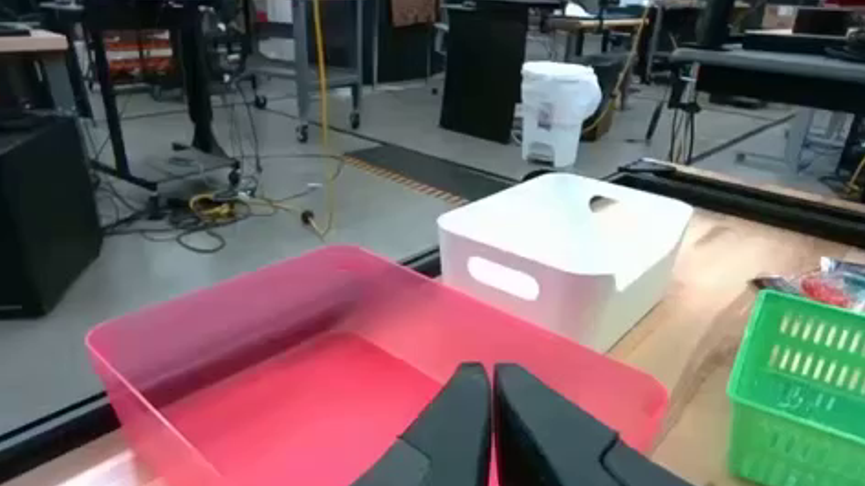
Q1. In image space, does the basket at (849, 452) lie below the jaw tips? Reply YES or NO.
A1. YES

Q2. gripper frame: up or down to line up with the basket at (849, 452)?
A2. down

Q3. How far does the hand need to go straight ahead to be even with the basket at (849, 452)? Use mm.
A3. approximately 140 mm

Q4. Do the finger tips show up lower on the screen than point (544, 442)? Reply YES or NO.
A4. NO

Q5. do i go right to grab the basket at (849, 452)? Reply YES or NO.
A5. YES

